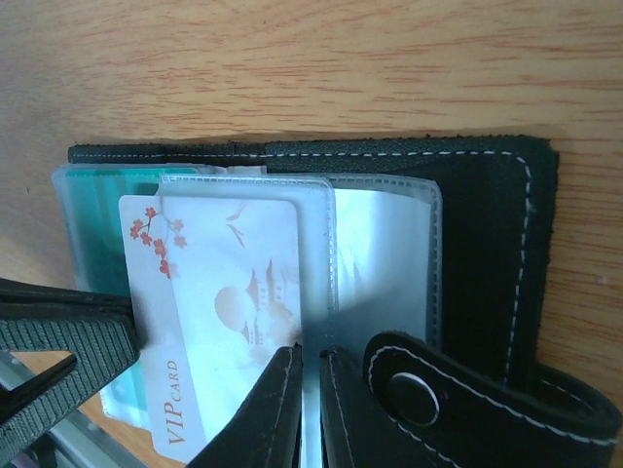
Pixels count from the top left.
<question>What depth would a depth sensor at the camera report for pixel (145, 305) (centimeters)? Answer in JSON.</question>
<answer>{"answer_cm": 11.1}</answer>
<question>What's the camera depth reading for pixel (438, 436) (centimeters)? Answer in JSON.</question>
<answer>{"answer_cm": 6.9}</answer>
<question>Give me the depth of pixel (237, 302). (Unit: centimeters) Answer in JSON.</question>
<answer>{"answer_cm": 9.7}</answer>
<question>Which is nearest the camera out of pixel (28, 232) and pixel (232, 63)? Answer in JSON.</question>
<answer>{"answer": "pixel (232, 63)"}</answer>
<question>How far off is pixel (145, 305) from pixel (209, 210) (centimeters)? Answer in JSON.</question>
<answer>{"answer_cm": 4.0}</answer>
